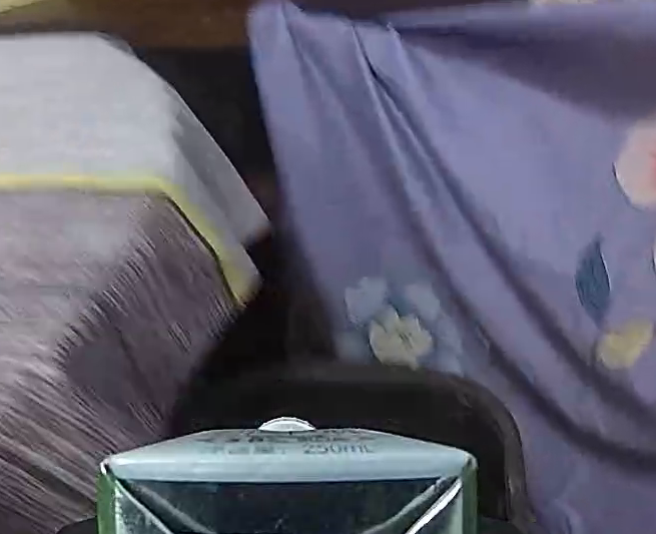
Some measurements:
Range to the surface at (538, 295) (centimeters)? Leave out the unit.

44.3

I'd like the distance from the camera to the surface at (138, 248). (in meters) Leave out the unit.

0.261

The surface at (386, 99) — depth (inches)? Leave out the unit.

20.4

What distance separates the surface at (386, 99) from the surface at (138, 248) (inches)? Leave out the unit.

12.6

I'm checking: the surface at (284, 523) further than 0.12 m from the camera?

no

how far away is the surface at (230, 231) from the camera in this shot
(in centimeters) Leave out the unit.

33.7

